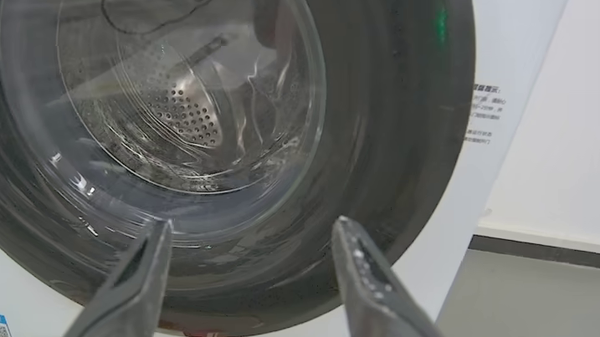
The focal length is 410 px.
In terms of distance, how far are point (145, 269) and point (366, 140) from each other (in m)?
0.252

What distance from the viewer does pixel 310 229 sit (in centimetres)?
36.3

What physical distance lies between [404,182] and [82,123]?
12.65 inches

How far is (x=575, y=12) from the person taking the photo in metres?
0.825

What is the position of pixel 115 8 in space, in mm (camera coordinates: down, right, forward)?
(-144, -166, 367)

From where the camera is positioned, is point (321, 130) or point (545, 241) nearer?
point (321, 130)

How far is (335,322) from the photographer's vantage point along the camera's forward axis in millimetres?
448

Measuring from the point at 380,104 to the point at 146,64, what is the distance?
0.227 meters

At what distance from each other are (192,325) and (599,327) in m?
0.858

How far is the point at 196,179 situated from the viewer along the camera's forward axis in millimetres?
433

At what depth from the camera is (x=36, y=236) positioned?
394 millimetres

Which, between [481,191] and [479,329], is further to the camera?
[479,329]

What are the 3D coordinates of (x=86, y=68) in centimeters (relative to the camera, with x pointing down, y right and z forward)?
(-9.9, -20.9, 39.2)

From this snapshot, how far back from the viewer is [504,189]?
98.6cm

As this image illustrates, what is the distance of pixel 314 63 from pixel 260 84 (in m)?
0.075

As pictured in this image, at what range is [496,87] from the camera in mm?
335

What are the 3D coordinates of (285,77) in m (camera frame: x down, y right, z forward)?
(-0.079, -0.014, 0.372)

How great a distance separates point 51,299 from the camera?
47.6 centimetres

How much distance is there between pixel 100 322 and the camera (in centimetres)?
7.6

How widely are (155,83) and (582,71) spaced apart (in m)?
0.830

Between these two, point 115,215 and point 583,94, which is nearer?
point 115,215
